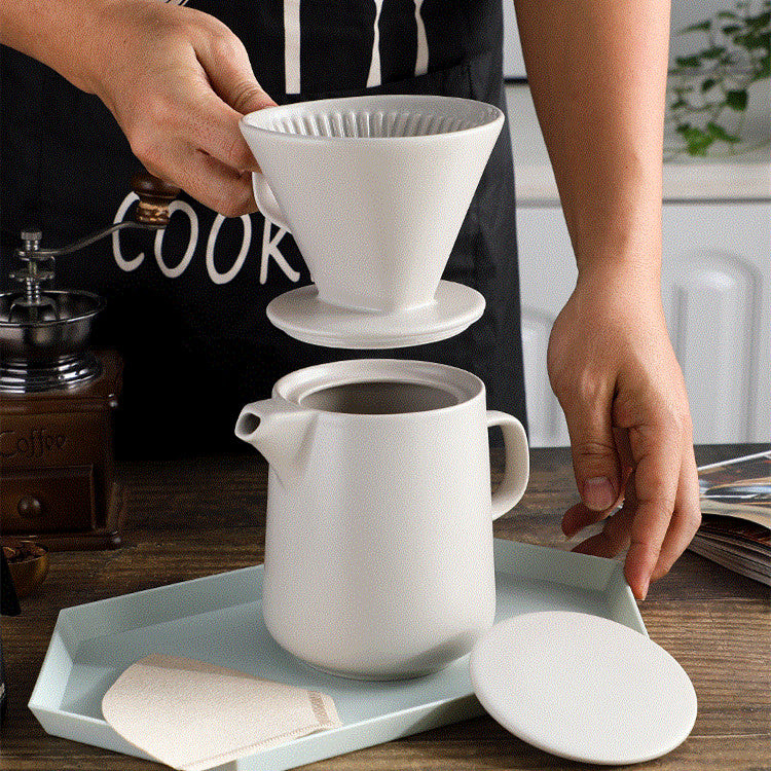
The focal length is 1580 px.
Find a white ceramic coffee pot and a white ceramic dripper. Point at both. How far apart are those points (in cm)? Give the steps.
White ceramic coffee pot: at (380, 513), depth ≈ 72.9 cm
White ceramic dripper: at (372, 188), depth ≈ 68.0 cm
Gap across the image ≈ 14.4 cm
Depth gap = 72.9 − 68.0 = 4.9 cm
Distance = √(gap across the image² + depth gap²) = √(14.4² + 4.9²) = 15.2 cm
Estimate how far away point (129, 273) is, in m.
1.09
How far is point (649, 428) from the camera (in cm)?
87.0
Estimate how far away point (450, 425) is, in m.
0.73
